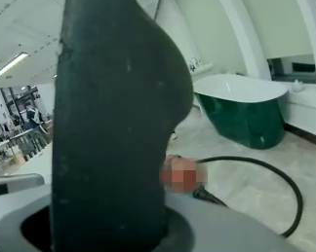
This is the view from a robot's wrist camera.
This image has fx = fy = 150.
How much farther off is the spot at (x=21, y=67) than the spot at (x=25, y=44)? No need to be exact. 0.8 m.
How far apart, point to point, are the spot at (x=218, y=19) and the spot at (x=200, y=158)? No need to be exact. 2.1 m.
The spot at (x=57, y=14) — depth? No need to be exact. 1.9 m.
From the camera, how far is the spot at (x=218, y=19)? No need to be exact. 2.1 m.
